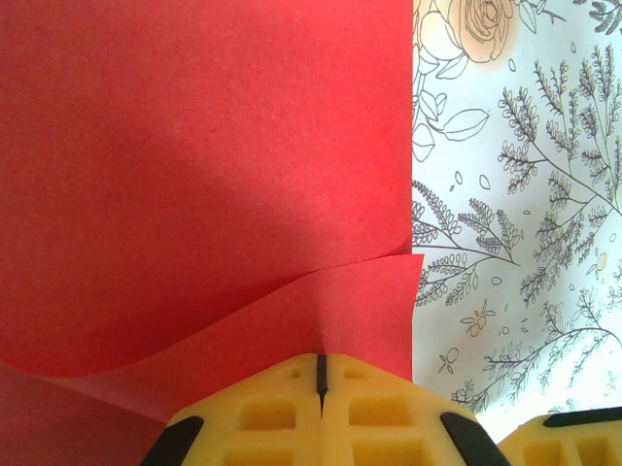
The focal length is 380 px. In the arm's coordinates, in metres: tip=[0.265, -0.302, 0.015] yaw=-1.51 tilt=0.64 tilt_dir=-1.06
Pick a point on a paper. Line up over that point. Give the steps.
Paper: pixel (517, 126)
Spot straight below the gripper: (317, 368)
Gap right in the image ≈ 0.078 m
Gap up in the image ≈ 0.062 m
Image right, in the arm's axes = (cos(yaw), sin(yaw)) = (cos(-1.51), sin(-1.51)) = (0.061, -0.998)
Image up, in the arm's axes = (-sin(yaw), cos(yaw)) = (0.998, 0.061)
Move = gap right × image right + gap up × image up = 0.078 × (0.061, -0.998) + 0.062 × (0.998, 0.061) = (0.067, -0.074) m
Goal = tip + move = (0.265, -0.302) + (0.067, -0.074) = (0.332, -0.376) m
Distance to move = √(0.067² + (-0.074)²) = 0.100 m
Lined up already (within 0.02 m)? 0.100 ≥ 0.02, so no
